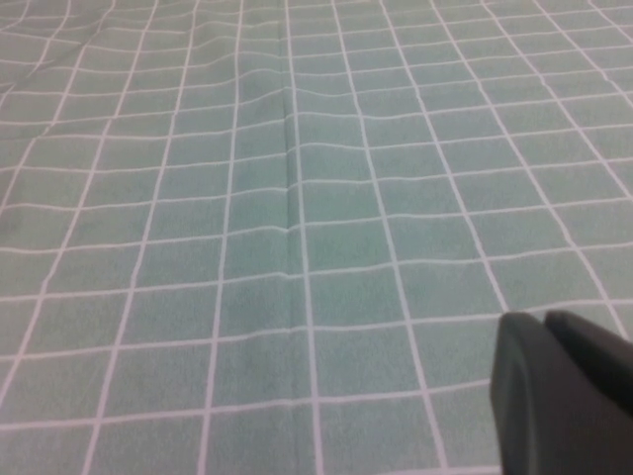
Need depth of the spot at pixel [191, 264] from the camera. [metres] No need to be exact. 0.33 m or so.
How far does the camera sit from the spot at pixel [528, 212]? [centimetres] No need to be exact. About 35 cm.
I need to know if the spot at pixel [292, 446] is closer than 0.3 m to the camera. Yes.
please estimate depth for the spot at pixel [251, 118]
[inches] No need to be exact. Around 18 in.
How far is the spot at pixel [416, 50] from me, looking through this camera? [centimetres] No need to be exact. It's roughly 52 cm from the lens.
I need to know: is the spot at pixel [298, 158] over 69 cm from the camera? No.
